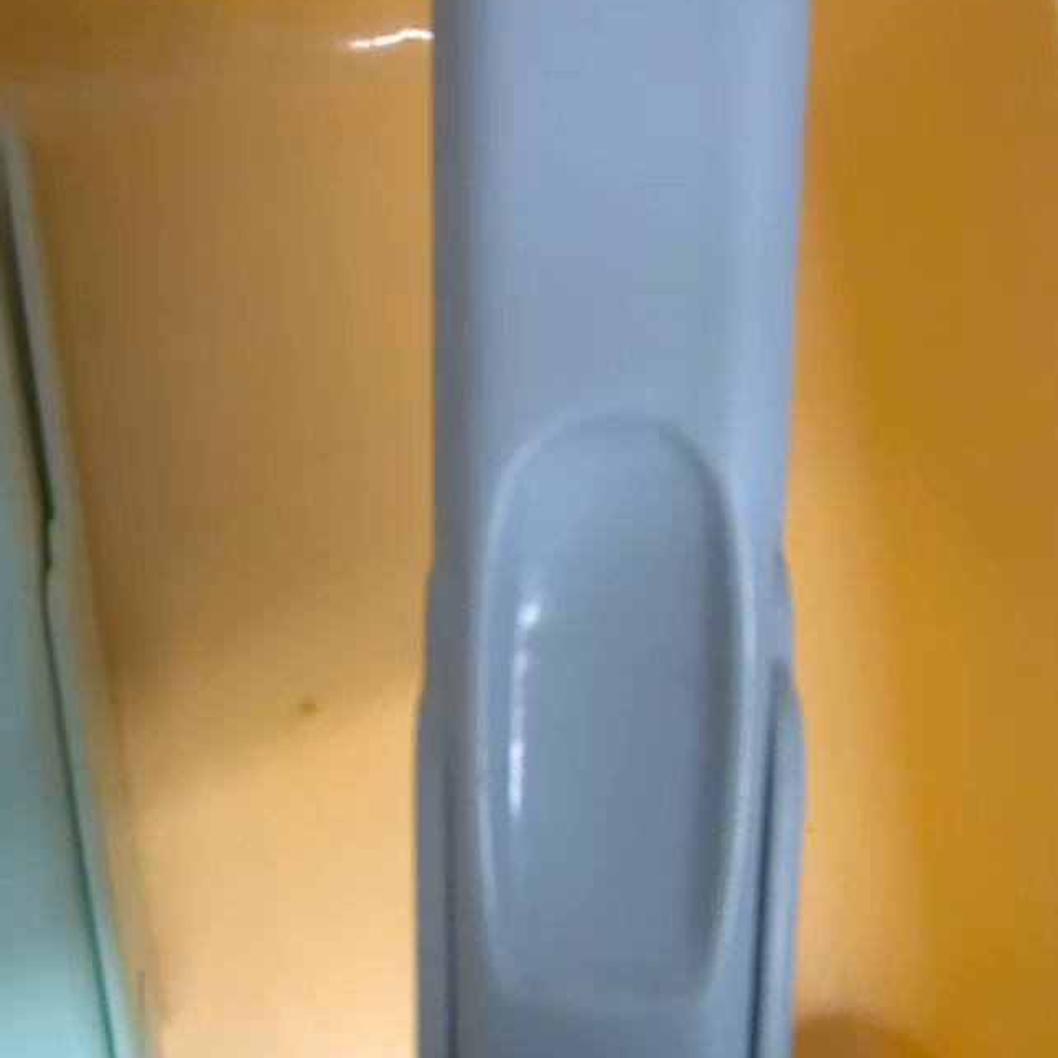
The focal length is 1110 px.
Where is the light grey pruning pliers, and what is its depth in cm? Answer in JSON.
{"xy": [622, 381], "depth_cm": 6.3}
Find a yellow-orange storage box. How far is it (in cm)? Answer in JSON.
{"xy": [999, 465], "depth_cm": 17.3}
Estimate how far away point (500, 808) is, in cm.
6.8
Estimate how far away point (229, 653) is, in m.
0.17
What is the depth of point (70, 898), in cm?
13.6
